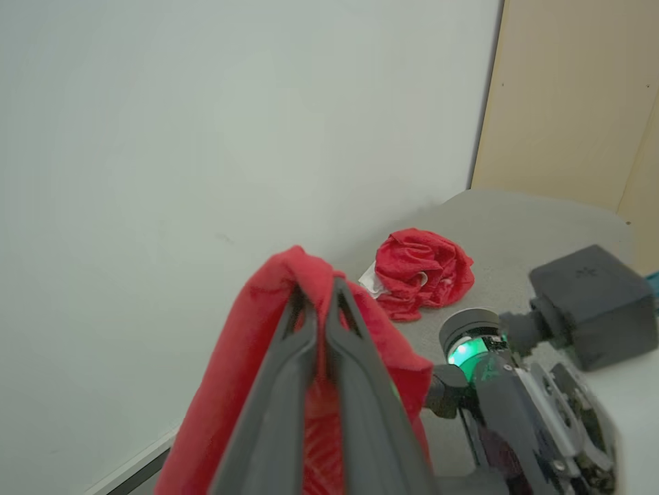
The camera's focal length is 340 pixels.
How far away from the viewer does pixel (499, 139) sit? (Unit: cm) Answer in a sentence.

Pixel (499, 139) has a depth from the camera of 141.0cm.

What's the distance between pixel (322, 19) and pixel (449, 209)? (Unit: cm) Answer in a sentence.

The actual distance between pixel (322, 19) and pixel (449, 209) is close to 56.8cm.

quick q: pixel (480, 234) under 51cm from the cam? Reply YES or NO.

NO

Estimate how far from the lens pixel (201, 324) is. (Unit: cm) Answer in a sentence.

The camera sees pixel (201, 324) at a depth of 63.2cm.

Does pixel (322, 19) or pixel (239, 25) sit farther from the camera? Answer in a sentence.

Given pixel (322, 19) and pixel (239, 25), the farther one from the lens is pixel (322, 19).

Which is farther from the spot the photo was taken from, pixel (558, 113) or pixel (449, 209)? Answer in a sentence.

Ranking pixel (558, 113) and pixel (449, 209) by depth, the farther comes out as pixel (558, 113).

